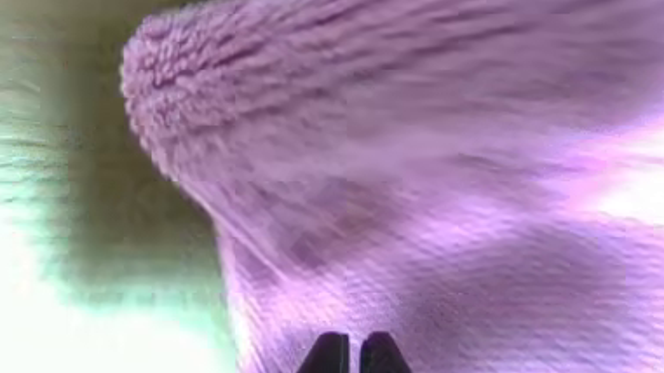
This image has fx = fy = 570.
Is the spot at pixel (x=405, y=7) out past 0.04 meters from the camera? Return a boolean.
True
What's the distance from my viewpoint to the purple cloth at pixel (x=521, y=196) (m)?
Close to 0.117 meters.
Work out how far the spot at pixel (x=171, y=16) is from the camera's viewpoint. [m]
I'd estimate 0.103 meters.
